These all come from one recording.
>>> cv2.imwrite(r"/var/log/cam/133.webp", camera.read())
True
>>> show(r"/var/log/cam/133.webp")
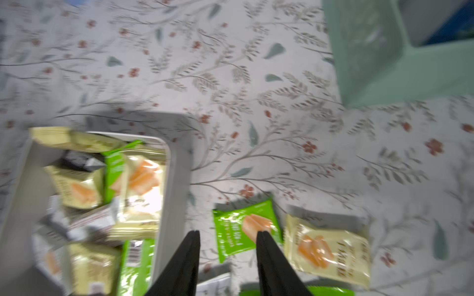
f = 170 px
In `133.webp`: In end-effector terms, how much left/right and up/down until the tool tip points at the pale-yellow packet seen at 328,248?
right 100 mm, then down 76 mm
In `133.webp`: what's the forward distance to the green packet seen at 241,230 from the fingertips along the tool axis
~64 mm
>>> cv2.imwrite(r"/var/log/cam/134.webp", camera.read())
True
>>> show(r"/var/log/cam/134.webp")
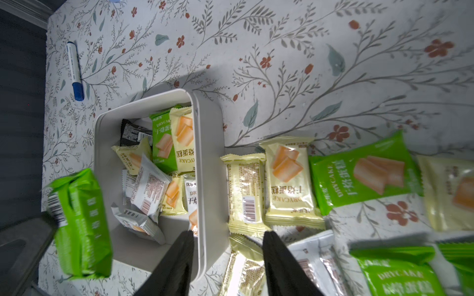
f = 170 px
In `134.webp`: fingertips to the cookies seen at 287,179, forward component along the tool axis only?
~71 mm
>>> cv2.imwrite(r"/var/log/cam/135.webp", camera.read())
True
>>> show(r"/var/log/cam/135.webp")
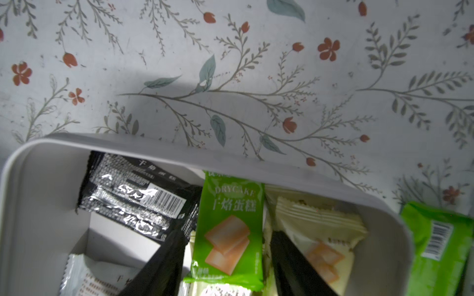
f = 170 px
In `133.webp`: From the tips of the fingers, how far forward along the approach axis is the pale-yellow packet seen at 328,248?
~46 mm
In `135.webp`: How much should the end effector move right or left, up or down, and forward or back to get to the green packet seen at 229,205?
left 1 mm, then up 7 mm, then forward 17 mm
